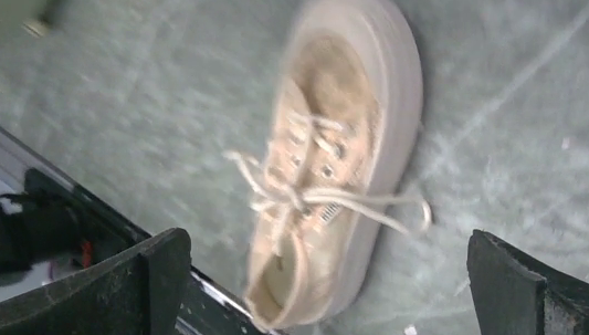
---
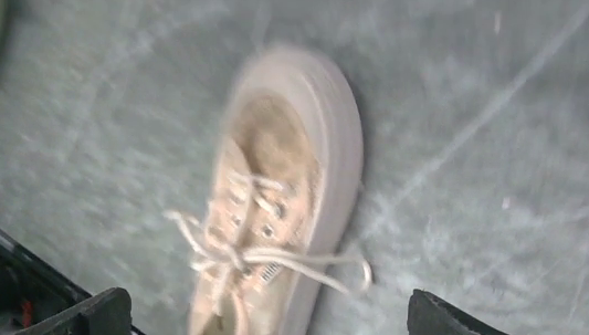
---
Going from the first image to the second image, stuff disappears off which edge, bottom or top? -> Bottom
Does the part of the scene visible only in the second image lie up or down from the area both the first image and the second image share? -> Up
